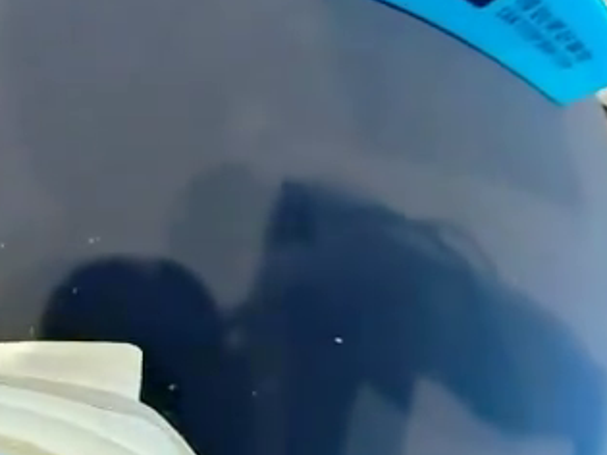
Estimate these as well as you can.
1. Order the point at (245, 122) and the point at (430, 238) by distance to the camera: which is closest? Answer in a sentence.
In the depth comparison of the point at (245, 122) and the point at (430, 238), the closer one is the point at (245, 122).
2. does the camera sit more than 9.2 cm from the point at (180, 340)
(Y/N)
Y.
3. Tell me how far it is between the point at (274, 174) and the point at (343, 164). Reply in plain English.
Straight-line distance, the point at (274, 174) to the point at (343, 164): 4.3 cm.
4. Out of the point at (274, 174) and the point at (405, 20), which one is the farther away? Answer in a sentence.
Of the point at (274, 174) and the point at (405, 20), the one with the larger depth is the point at (405, 20).
5. Check whether the distance from the camera to the point at (87, 232) is below 30 cm. (Y/N)
Y.
6. Distance, the point at (245, 122) to the point at (430, 238)? Answer in a sentence.
Taking depth into account, the point at (245, 122) and the point at (430, 238) are 12.3 cm apart.
7. Along the viewing direction, how far away is the point at (343, 164)? Answer in a sentence.
From the lens, the point at (343, 164) is about 21.5 cm away.
